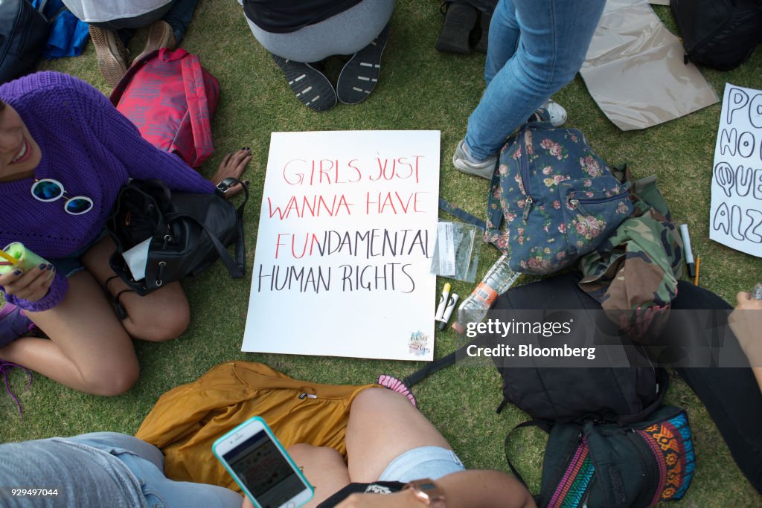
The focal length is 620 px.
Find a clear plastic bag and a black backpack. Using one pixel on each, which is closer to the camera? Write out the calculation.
Clear plastic bag: at (457, 251), depth ≈ 176.4 cm
Black backpack: at (559, 381), depth ≈ 154.4 cm
Comparison: 154.4 < 176.4
Answer: black backpack
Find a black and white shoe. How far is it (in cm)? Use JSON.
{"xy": [362, 71], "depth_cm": 195.1}
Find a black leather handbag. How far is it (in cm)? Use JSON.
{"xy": [175, 232], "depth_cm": 166.6}
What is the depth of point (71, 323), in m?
1.673
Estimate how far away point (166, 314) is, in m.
1.759
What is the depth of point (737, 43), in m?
1.799
